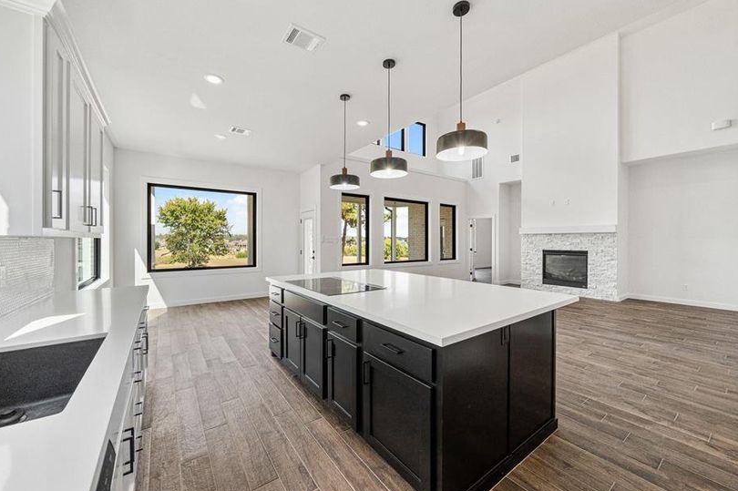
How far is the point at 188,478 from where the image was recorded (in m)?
1.74

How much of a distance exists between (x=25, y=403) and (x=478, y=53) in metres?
3.59

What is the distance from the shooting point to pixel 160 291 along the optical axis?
18.5ft

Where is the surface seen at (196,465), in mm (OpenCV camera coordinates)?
(-1010, 1282, 1830)

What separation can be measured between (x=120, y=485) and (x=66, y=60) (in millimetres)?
2043

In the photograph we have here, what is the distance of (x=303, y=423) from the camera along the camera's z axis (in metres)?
2.23

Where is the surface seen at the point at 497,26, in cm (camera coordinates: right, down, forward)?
(95, -164, 231)

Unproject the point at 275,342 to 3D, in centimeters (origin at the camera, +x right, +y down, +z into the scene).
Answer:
(-97, 100, 324)

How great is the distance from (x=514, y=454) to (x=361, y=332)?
3.60 ft

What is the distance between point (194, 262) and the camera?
6.05 meters

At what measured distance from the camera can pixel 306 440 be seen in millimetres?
2051

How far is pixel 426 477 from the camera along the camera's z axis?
1.52 metres

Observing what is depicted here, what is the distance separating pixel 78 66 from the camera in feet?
6.58

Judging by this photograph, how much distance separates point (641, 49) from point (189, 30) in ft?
24.1

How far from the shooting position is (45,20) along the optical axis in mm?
1344

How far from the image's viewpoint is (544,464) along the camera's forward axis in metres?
1.86

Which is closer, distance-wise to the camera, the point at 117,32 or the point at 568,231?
the point at 117,32

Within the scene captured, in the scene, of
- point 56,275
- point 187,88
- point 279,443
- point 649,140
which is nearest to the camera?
point 279,443

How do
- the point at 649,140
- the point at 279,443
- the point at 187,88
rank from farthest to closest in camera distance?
the point at 649,140 > the point at 187,88 > the point at 279,443

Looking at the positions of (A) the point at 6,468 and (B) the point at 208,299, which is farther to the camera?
(B) the point at 208,299

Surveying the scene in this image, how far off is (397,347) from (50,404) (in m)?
1.56

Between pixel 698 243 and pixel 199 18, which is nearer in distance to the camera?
pixel 199 18

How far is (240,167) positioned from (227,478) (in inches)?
227
